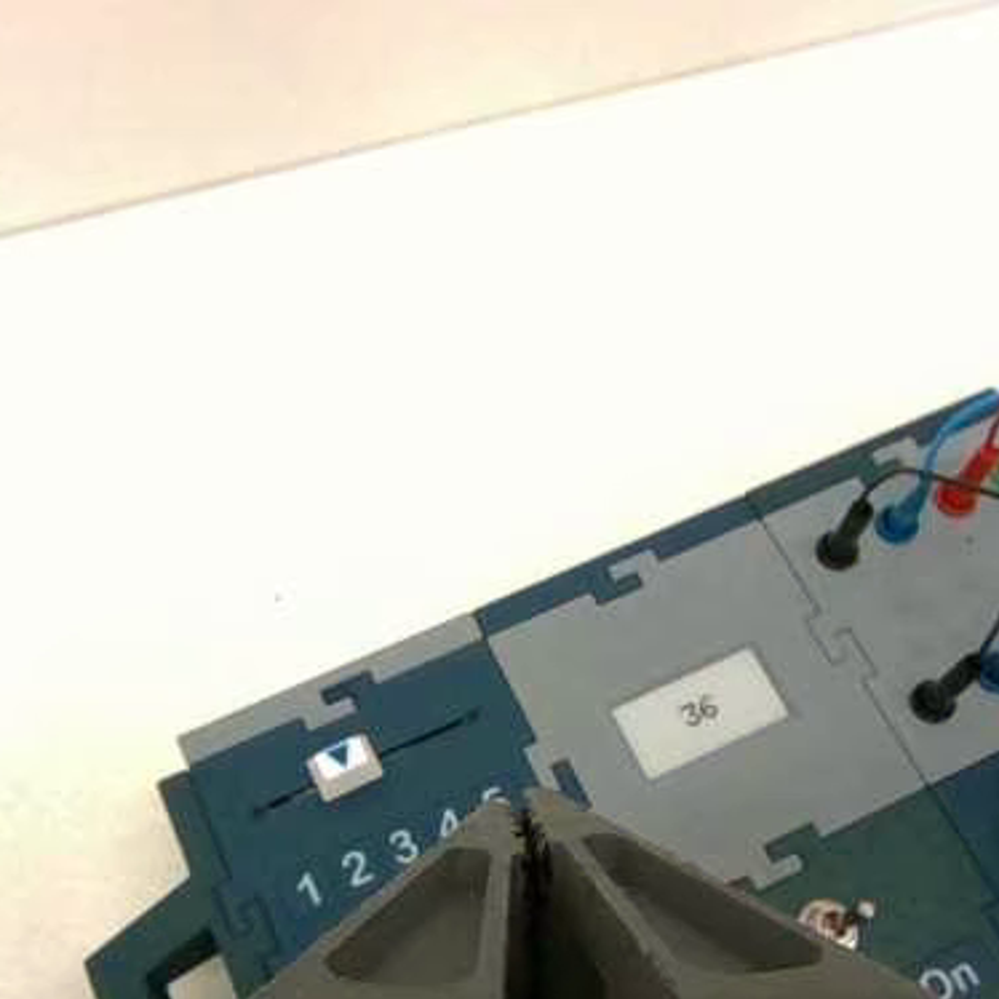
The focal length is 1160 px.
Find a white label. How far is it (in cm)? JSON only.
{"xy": [698, 711], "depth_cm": 35.5}
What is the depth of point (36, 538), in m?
0.479
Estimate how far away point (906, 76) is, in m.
0.563
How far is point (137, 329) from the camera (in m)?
0.517
